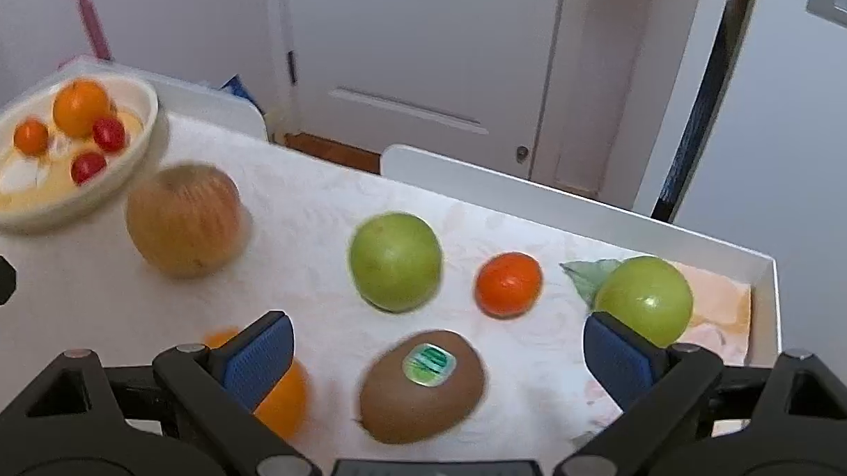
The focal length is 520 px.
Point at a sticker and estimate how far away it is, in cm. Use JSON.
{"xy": [430, 363], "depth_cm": 23.0}
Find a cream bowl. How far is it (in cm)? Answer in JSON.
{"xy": [143, 145], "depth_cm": 36.1}
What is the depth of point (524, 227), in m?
0.342
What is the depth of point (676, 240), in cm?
30.2
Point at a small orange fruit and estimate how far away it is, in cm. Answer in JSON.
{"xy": [508, 284], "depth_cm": 28.0}
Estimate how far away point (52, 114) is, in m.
0.381
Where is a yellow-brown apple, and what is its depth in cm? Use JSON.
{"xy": [184, 221], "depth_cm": 26.9}
